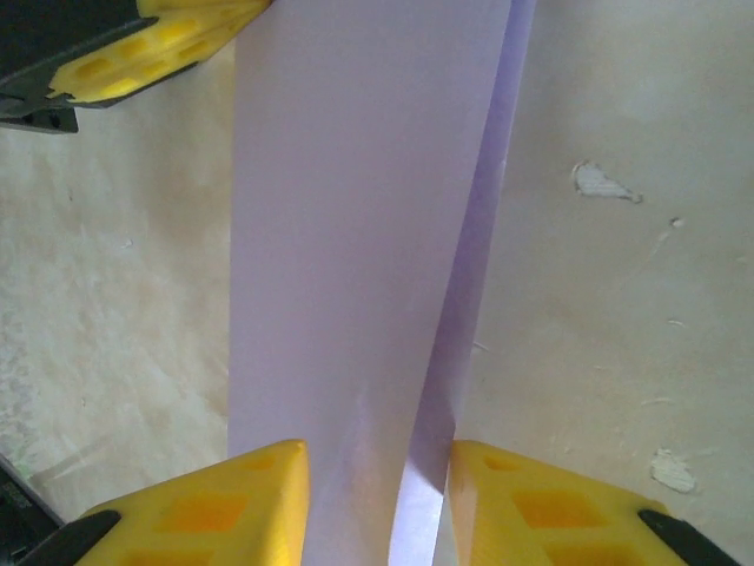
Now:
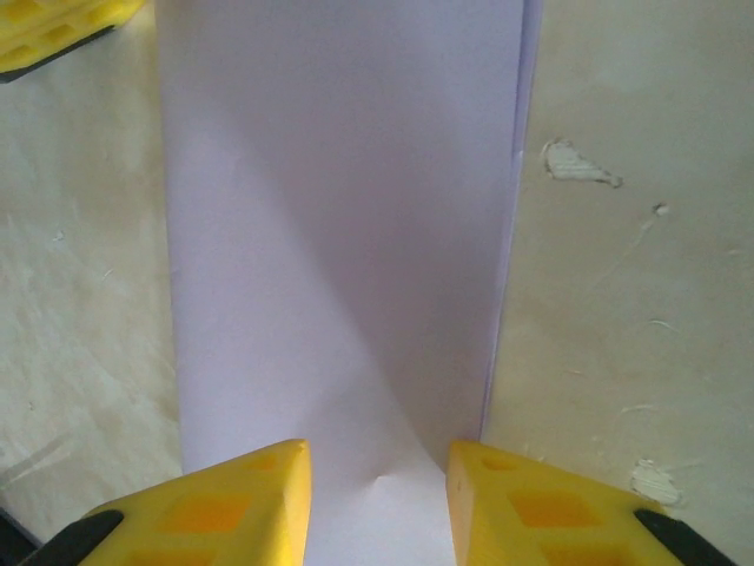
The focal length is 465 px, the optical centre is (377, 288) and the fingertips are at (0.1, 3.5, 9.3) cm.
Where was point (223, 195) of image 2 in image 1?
[281, 207]
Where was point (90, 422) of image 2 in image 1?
[139, 418]
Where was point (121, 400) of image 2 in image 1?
[172, 396]
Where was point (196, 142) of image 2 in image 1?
[259, 160]
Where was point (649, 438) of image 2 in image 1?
[667, 428]
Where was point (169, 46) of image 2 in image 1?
[243, 78]
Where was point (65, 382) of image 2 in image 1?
[119, 380]
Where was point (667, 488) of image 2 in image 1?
[683, 477]
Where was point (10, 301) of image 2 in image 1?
[74, 303]
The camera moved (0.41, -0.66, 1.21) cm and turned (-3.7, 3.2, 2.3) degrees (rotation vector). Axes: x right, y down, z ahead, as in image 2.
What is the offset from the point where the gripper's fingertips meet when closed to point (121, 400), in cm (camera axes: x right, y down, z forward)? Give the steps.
In image 1: (172, 396)
Lens distortion: small
Corrected for the turn = (172, 396) rotated by (3.7, -3.2, -2.3) degrees = (147, 376)
Disparity in x = 147 - 121 = 26 px
Pixels from centre = 147 - 377 = -230 px
Depth = (focal length × move right - pixels from centre × move ahead) / disparity = (465 × 0.41 - (-230) × 1.21) / 26 = (190.65 - (-278.3)) / 26 = 468.95 / 26 = 18.0 cm
Right of the camera = (x - centre x) × depth / focal length = (121 - 377) × 18.0 / 465 = -9.9 cm
Down from the camera = (y - centre y) × depth / focal length = (400 - 288) × 18.0 / 465 = 4.3 cm
From the fingertips = (right, down, depth) - fingertips = (-9.9, 4.3, 18.0) - (0.1, 3.5, 9.3) = (-10.0, 0.8, 8.7) cm
Would the fingertips close on that exact spot? no
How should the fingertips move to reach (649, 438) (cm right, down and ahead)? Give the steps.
In image 1: (667, 428)
Lens distortion: small
Corrected for the turn = (667, 428) rotated by (3.7, -3.2, -2.3) degrees = (632, 381)
Disparity in y = 381 - 438 = -57 px
Pixels from centre = 381 - 288 = 93 px
Depth = (focal length × move down - pixels from centre × move ahead) / disparity = (465 × (-0.66) - 93 × 1.21) / (-57) = (-306.9 - 112.53) / (-57) = -419.43 / (-57) = 7.4 cm
Right of the camera = (x - centre x) × depth / focal length = (649 - 377) × 7.4 / 465 = 4.3 cm
Down from the camera = (y - centre y) × depth / focal length = (438 - 288) × 7.4 / 465 = 2.4 cm
From the fingertips = (right, down, depth) - fingertips = (4.3, 2.4, 7.4) - (0.1, 3.5, 9.3) = (4.2, -1.1, -1.9) cm
Would the fingertips close on that exact spot? no
